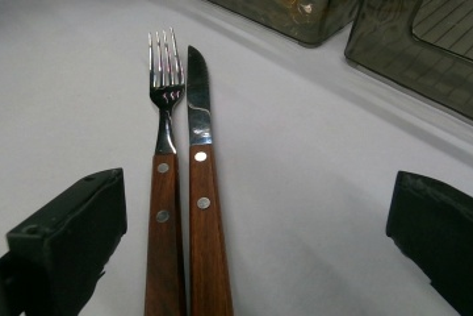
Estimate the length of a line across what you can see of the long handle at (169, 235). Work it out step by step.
Actual size ~ 1.4 cm
Edge pixels: (149, 235), (181, 235)
Size in pixels = 181 - 149 = 32 px
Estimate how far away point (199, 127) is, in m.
0.17
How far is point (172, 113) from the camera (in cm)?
18.0
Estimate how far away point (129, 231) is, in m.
0.13
